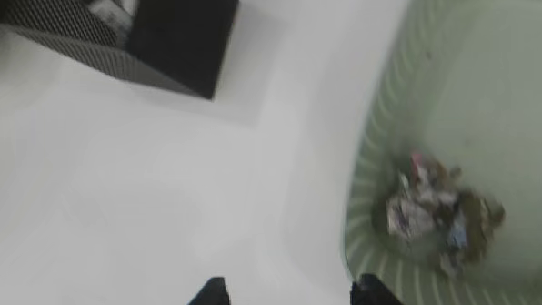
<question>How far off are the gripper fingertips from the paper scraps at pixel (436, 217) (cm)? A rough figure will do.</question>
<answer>~17 cm.</answer>
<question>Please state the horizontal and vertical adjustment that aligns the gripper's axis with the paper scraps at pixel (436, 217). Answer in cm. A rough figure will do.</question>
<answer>Right by 9 cm; down by 5 cm.</answer>
